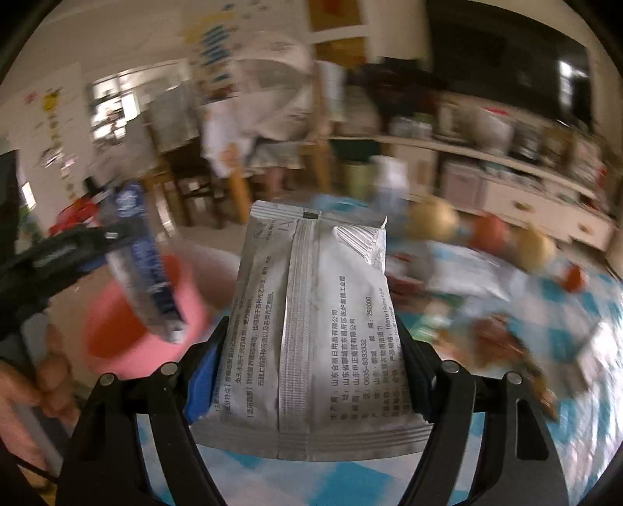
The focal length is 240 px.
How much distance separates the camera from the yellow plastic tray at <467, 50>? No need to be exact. I can't see the yellow plastic tray here.
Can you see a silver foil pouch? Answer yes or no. Yes.
